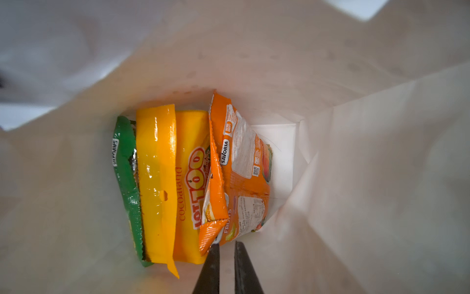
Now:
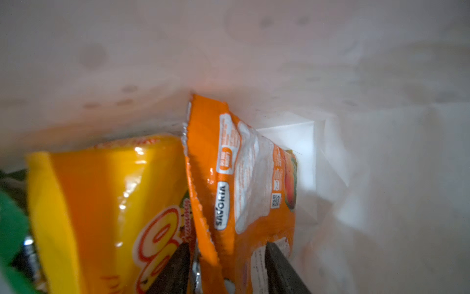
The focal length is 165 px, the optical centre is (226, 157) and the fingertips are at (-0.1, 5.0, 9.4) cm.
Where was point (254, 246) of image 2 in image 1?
[241, 193]
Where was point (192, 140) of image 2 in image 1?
[213, 114]
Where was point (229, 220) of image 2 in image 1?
[228, 161]
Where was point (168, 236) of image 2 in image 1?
[198, 164]
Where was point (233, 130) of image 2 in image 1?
[233, 113]
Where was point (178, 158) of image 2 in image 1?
[208, 121]
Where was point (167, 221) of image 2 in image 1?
[199, 155]
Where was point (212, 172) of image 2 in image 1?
[221, 133]
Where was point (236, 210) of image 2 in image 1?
[232, 157]
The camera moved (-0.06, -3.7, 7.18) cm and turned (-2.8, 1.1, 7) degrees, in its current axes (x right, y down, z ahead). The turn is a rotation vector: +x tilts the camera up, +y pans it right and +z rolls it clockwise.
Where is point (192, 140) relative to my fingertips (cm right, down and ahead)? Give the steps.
Match in image 1: (213, 114)
Lens distortion: small, but non-square pixels can throw off triangulation
Estimated depth: about 7.4 cm
Right of the camera = (x - centre x) * depth / focal length = (192 - 226) * 7.4 / 165 = -1.5 cm
Down from the camera = (y - centre y) * depth / focal length = (140 - 157) * 7.4 / 165 = -0.8 cm
From the fingertips = (right, down, depth) - fingertips = (-1.5, -0.8, 7.4) - (-0.1, 5.0, 9.4) = (-1.4, -5.8, -2.0) cm
Between the fingers? no
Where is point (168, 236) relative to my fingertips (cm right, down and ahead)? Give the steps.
Match in image 1: (198, 164)
Lens distortion: small
Corrected for the turn = (198, 164) rotated by (2.8, -1.1, -7) degrees = (195, 160)
Parallax in y = 160 - 236 = -76 px
Pixels from centre = 160 - 157 = 3 px
Depth = (focal length * move down - pixels from centre * move ahead) / parallax = (165 * (-3.7) - 3 * 7.18) / (-76) = (-610.5 - 21.54) / (-76) = -632.04 / (-76) = 8.3 cm
Right of the camera: about -2.9 cm
Down from the camera: about 3.7 cm
From the fingertips = (right, down, depth) - fingertips = (-2.9, 3.7, 8.3) - (-0.1, 5.0, 9.4) = (-2.8, -1.3, -1.1) cm
Between the fingers? maybe
